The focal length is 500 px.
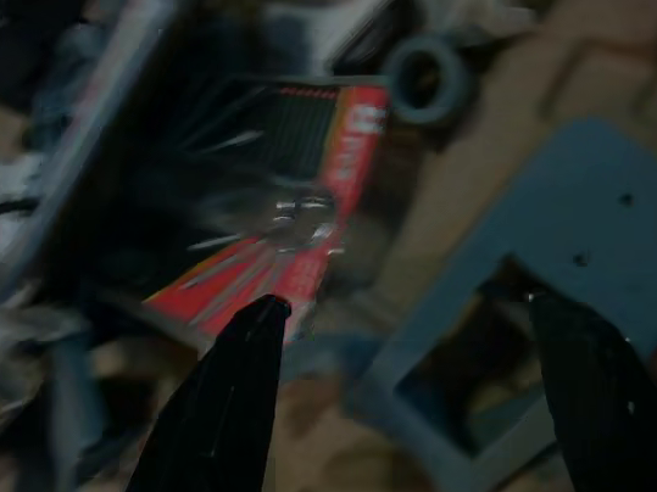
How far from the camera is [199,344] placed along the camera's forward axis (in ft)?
0.58

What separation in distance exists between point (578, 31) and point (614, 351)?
0.393 ft

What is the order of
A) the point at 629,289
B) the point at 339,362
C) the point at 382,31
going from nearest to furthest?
1. the point at 629,289
2. the point at 339,362
3. the point at 382,31

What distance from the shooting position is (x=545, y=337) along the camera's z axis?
0.307ft

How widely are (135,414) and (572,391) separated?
0.18 meters

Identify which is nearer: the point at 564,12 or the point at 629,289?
the point at 629,289

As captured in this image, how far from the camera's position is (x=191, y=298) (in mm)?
183

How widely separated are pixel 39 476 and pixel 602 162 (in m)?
0.25

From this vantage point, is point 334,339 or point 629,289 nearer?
point 629,289

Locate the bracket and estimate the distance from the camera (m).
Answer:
[597,213], 0.110 m

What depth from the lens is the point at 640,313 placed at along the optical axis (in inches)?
4.08

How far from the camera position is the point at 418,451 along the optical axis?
117 millimetres

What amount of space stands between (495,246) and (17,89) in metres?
0.27

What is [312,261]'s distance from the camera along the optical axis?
16.1cm

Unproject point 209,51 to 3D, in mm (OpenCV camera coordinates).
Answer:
(-50, -82, 210)

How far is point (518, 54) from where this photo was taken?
0.535 ft

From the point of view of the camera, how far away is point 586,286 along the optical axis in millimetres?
106

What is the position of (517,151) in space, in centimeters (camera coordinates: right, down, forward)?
(6.2, -3.1, 15.8)
